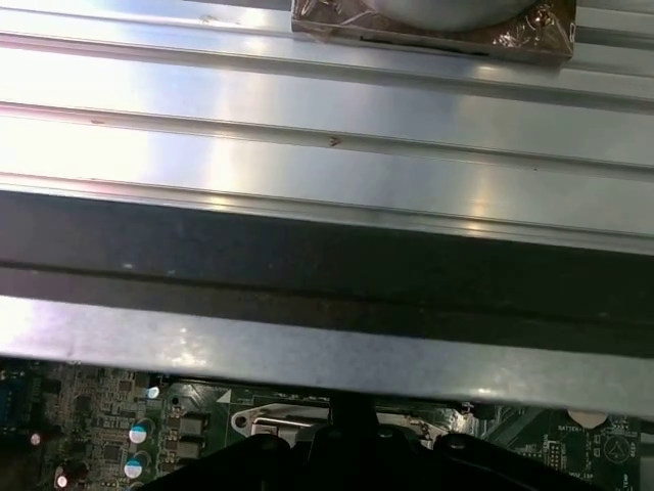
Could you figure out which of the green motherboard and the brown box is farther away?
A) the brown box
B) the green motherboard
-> A) the brown box
